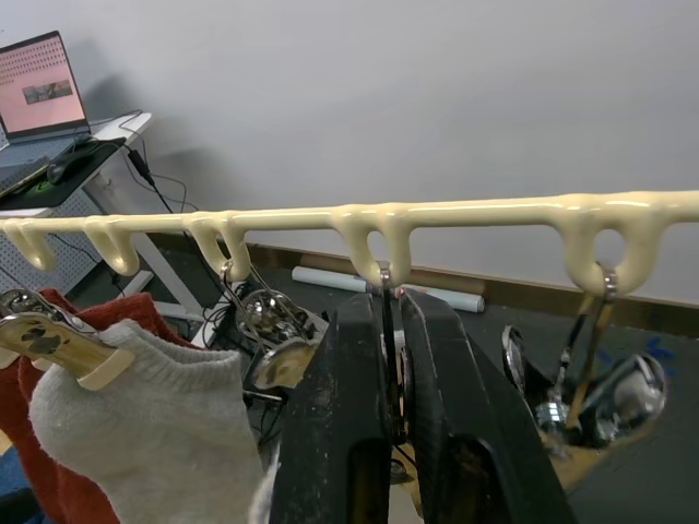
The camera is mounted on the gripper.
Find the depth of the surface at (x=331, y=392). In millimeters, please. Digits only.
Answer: 65
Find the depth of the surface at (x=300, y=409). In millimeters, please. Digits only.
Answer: 64
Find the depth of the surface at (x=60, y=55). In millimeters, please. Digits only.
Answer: 1015
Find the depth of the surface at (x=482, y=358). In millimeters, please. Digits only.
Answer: 72
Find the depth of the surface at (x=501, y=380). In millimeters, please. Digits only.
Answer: 68
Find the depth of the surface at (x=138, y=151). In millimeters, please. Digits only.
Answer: 1008
